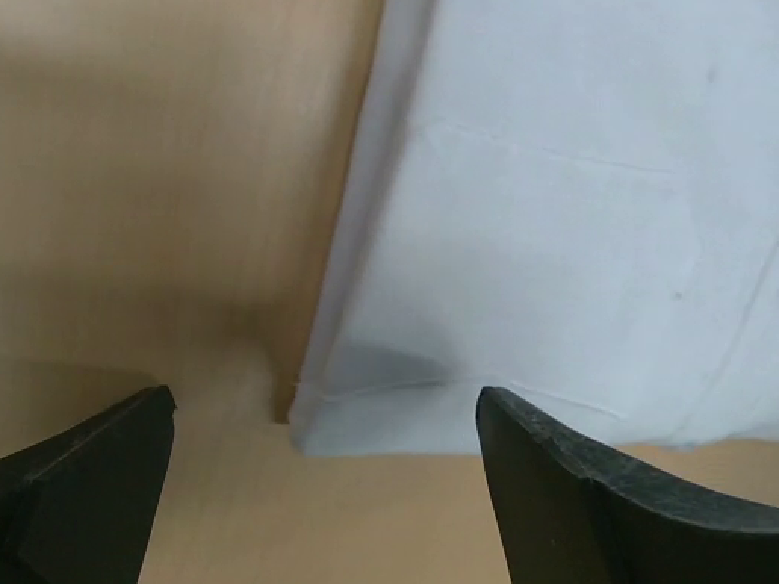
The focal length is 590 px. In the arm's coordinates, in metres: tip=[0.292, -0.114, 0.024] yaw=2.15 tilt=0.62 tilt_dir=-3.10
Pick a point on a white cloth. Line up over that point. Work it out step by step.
White cloth: pixel (583, 227)
Spot straight below the gripper: (321, 394)
Gap right in the image ≈ 0.069 m
Gap up in the image ≈ 0.040 m
Image right, in the arm's axes = (cos(yaw), sin(yaw)) = (cos(2.15), sin(2.15)) = (-0.547, 0.837)
Image up, in the arm's axes = (-sin(yaw), cos(yaw)) = (-0.837, -0.547)
Move = gap right × image right + gap up × image up = 0.069 × (-0.547, 0.837) + 0.040 × (-0.837, -0.547) = (-0.071, 0.036) m
Target = tip + move = (0.292, -0.114) + (-0.071, 0.036) = (0.221, -0.078) m
Distance to move = √((-0.071)² + 0.036²) = 0.080 m
Lined up before moving (within 0.02 m)? 0.080 ≥ 0.02, so no
